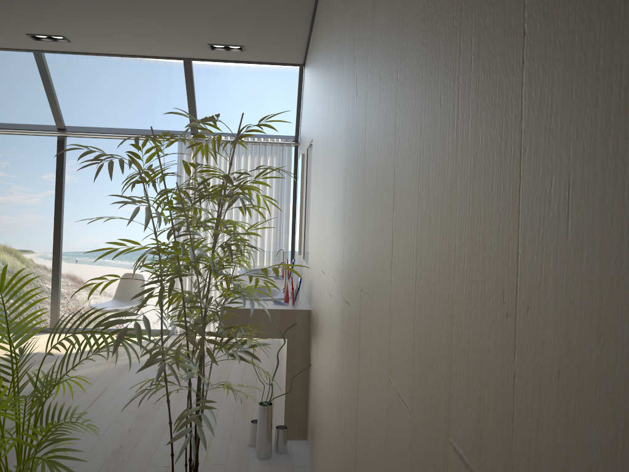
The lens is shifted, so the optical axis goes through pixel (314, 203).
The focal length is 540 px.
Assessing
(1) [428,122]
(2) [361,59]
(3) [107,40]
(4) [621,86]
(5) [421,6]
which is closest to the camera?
(4) [621,86]

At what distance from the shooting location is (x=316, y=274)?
9.61ft

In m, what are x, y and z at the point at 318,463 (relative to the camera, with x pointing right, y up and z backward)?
(0.02, -1.16, -2.42)

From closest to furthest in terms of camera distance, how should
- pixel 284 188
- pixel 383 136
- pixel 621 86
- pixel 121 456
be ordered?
pixel 621 86 → pixel 383 136 → pixel 121 456 → pixel 284 188

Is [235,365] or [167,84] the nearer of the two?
[235,365]

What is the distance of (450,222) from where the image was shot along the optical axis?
71 cm

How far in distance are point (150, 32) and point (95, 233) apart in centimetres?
1207

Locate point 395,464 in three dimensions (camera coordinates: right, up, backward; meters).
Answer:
(0.15, -0.47, -0.97)

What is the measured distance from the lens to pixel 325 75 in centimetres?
275

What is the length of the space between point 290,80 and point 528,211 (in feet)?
52.2

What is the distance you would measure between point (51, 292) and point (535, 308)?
6011 mm

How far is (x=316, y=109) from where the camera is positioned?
3.39 meters

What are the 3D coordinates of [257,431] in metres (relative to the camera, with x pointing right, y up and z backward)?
(-0.31, -1.25, -2.99)

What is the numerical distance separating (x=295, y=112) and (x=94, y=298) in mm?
7780

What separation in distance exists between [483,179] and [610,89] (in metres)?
0.23

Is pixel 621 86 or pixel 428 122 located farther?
pixel 428 122

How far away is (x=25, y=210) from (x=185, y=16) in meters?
12.5

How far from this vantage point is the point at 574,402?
0.41 m

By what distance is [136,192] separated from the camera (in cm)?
1559

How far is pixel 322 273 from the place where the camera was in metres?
2.56

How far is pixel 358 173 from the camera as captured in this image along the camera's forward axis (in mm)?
1537

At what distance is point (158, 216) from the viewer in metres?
1.87

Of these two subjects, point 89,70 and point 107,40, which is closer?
point 107,40
